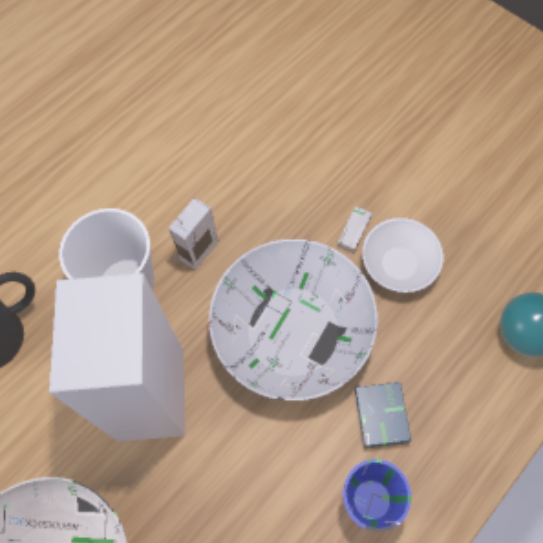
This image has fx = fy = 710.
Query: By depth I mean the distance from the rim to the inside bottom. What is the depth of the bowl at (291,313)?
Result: 52 millimeters.
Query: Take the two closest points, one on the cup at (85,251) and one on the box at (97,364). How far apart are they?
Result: 37 millimeters.
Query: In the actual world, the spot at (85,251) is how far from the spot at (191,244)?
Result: 112 millimeters.
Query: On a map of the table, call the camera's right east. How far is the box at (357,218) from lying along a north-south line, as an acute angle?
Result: 31 degrees.
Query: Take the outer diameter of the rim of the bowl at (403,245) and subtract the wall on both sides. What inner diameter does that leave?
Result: 82 millimeters.
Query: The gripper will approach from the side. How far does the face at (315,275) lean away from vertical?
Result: 38 degrees.
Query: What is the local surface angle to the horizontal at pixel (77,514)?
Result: 33 degrees.
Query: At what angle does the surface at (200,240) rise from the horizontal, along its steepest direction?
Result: 90 degrees.
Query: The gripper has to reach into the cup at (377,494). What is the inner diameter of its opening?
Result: 55 millimeters.
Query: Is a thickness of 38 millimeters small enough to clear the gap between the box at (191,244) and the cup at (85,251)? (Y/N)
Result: N.
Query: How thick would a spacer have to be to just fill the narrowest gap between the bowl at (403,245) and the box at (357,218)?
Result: 14 millimeters.
